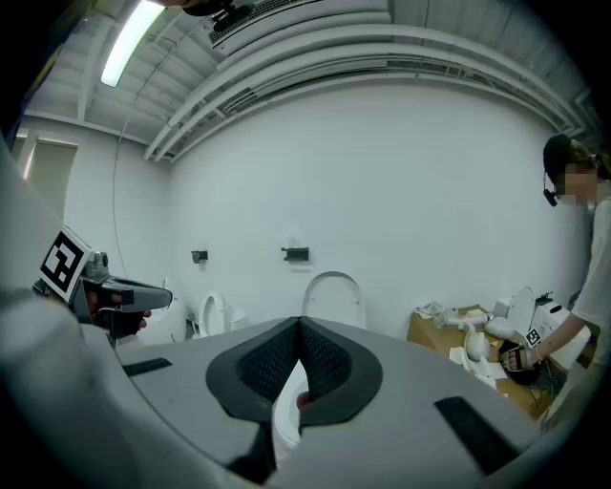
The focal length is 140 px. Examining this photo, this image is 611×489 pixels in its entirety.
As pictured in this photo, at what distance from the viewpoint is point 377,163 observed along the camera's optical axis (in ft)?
2.600

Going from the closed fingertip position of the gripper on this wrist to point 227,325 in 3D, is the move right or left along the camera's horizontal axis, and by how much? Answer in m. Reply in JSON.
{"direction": "left", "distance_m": 0.498}

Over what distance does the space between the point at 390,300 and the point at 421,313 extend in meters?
0.218

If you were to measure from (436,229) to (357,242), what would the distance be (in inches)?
20.18

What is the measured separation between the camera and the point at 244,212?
3.781ft

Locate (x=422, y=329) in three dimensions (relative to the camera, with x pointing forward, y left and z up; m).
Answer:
(0.577, -0.635, -0.449)

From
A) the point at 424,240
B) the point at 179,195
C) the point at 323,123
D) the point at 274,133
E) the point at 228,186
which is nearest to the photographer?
the point at 424,240

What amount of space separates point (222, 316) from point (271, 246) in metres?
0.597

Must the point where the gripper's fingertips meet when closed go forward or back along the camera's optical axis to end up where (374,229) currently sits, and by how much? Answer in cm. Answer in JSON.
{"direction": "forward", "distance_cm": 72.4}

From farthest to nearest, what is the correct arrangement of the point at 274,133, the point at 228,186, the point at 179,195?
the point at 179,195
the point at 228,186
the point at 274,133

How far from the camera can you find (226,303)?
1.306m

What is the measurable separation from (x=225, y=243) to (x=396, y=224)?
4.505 feet

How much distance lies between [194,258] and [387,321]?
182.4 centimetres

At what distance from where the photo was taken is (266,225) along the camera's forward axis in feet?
3.560

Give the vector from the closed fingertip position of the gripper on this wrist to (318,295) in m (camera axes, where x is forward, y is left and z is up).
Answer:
(0.700, -0.092, -0.233)

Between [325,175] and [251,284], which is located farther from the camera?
[251,284]

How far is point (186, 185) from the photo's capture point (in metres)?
1.480

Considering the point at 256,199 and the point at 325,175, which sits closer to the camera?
the point at 325,175

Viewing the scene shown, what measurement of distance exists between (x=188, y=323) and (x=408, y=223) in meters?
2.435

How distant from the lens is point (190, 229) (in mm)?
1458

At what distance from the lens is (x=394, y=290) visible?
2.635 feet

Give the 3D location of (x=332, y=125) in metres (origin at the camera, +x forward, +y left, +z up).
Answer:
(0.866, -0.213, 0.882)

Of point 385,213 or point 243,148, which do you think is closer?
point 385,213

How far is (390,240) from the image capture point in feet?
2.627

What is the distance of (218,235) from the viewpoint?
1.281m

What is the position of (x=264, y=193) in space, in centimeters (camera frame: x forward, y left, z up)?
(107.6, 30.4, 41.4)

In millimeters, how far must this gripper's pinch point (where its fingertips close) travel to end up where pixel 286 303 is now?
1046
